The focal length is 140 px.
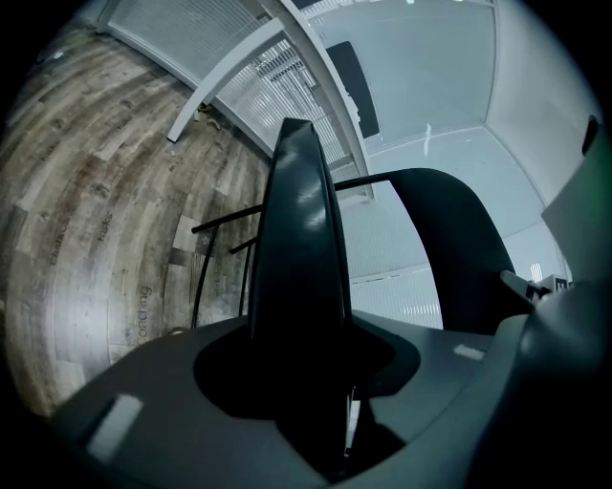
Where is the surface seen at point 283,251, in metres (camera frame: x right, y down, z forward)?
(-0.014, 0.006, 0.102)

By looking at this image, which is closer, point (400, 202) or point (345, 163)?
point (400, 202)

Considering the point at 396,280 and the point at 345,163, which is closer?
the point at 396,280

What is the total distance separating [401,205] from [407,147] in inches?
27.71

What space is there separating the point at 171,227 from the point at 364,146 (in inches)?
38.04

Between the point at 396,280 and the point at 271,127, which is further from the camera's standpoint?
the point at 271,127

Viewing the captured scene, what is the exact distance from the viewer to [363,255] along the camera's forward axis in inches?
41.37

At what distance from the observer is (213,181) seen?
679mm

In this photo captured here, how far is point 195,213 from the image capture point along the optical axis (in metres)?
0.563

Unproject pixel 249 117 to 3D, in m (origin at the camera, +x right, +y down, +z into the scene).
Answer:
(-0.441, -1.017, 0.903)

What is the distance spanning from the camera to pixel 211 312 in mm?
517

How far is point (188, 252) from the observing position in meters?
0.504

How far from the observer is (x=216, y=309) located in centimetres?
54.1

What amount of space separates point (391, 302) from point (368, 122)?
1418 mm

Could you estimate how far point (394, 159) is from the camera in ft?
3.707

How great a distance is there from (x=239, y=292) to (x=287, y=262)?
693 millimetres

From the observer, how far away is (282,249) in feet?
0.335

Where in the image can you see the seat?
(301, 240)

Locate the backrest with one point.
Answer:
(459,247)
